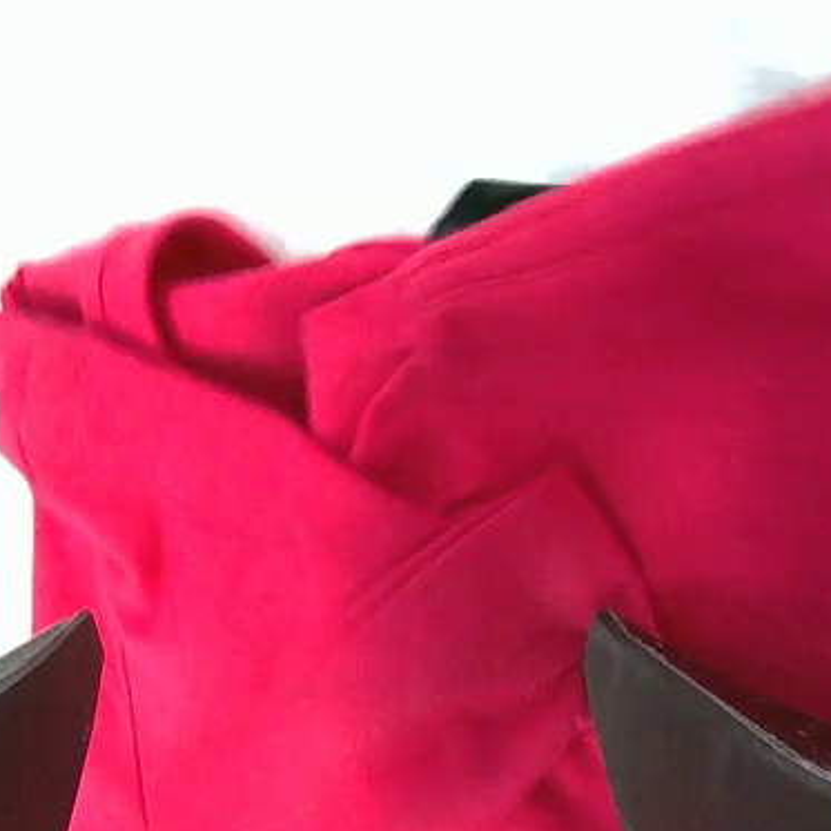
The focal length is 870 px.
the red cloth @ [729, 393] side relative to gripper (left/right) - right
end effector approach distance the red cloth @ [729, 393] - 1.8 cm
